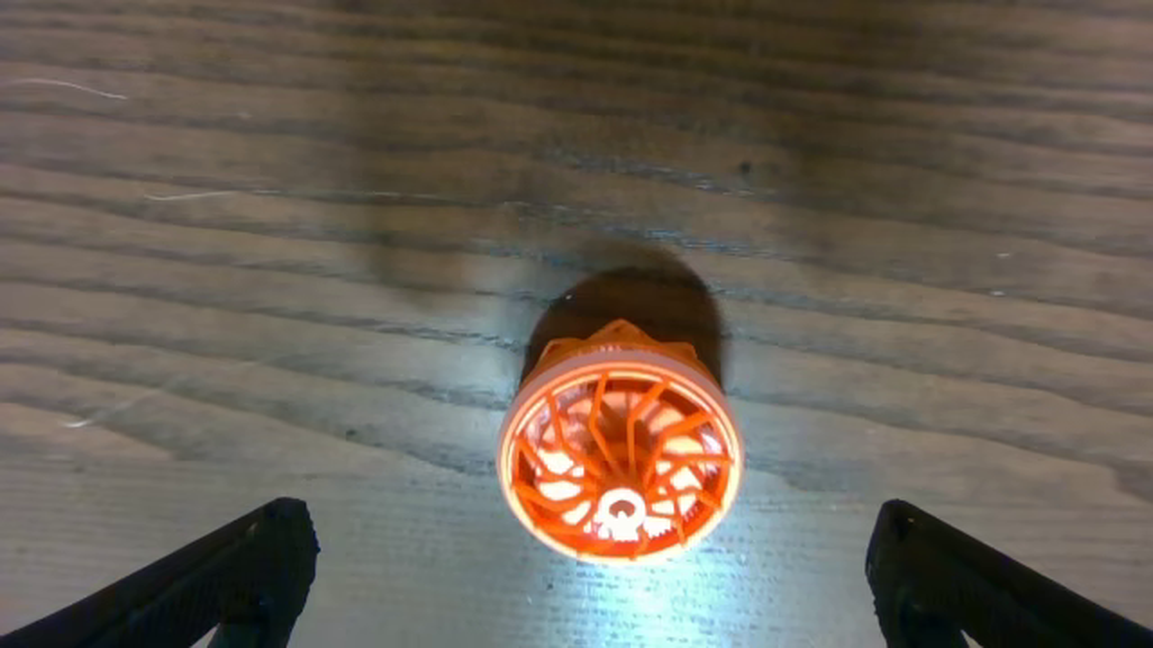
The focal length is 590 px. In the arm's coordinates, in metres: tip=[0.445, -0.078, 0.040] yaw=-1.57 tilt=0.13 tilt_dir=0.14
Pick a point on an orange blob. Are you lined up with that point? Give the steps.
Orange blob: at (618, 459)
Going straight down, the gripper lands at: (580, 454)
Offset right in the picture: about 0.007 m
Offset up in the picture: about -0.001 m
Picture right, in the arm's axes = (cos(yaw), sin(yaw)) = (cos(-1.57), sin(-1.57)) = (0.001, -1.000)
Picture up, in the arm's axes = (-sin(yaw), cos(yaw)) = (1.000, 0.001)
Move = offset right * picture right + offset up * picture up = 0.007 * (0.001, -1.000) + (-0.001) * (1.000, 0.001) = (-0.001, -0.007) m
New position = tip + move = (0.445, -0.078) + (-0.001, -0.007) = (0.444, -0.085) m
Distance to move = sqrt((-0.001)^2 + (-0.007)^2) = 0.007 m
Lined up (within 0.02 m)? 0.007 < 0.02, so yes
